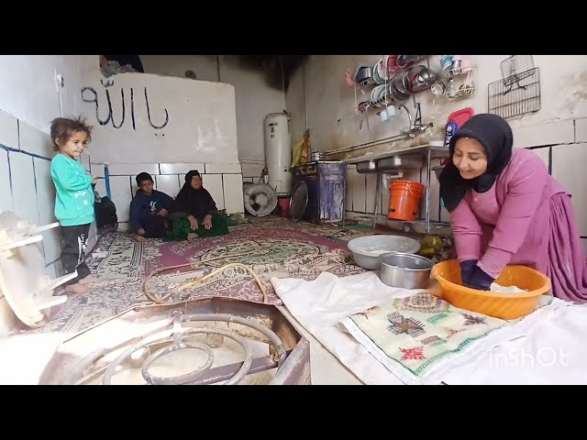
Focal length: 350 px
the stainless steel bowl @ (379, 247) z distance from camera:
7.6 ft
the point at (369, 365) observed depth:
3.9 ft
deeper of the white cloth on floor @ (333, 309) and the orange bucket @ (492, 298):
the white cloth on floor
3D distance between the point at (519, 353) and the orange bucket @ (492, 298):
0.7 ft
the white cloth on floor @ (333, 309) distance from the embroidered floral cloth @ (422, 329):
1.3 ft
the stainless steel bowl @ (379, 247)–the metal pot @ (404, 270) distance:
1.8 ft
